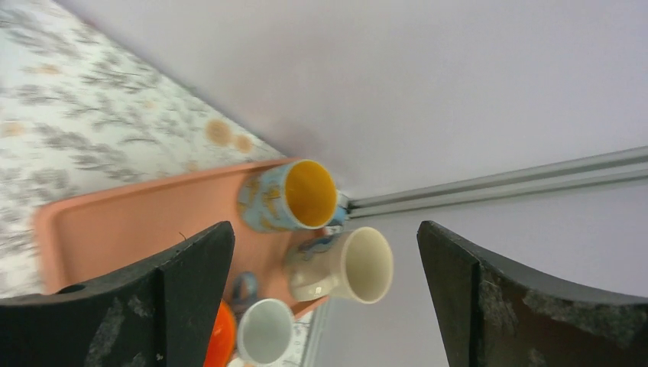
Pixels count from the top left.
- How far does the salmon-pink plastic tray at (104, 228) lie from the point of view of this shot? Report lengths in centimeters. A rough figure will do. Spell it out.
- thirty-four centimetres
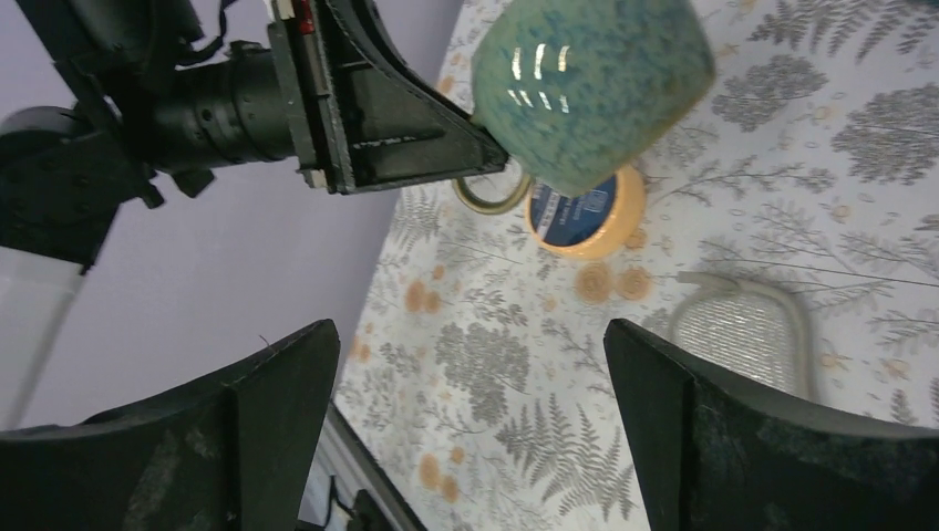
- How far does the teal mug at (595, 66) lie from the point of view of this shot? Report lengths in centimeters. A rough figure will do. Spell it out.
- nineteen centimetres
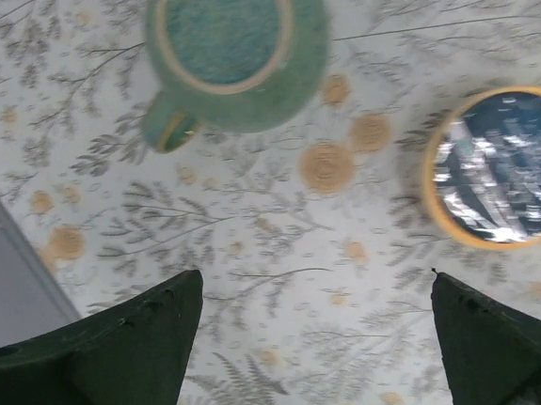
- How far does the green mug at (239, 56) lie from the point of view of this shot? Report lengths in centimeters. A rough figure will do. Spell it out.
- twenty-one centimetres
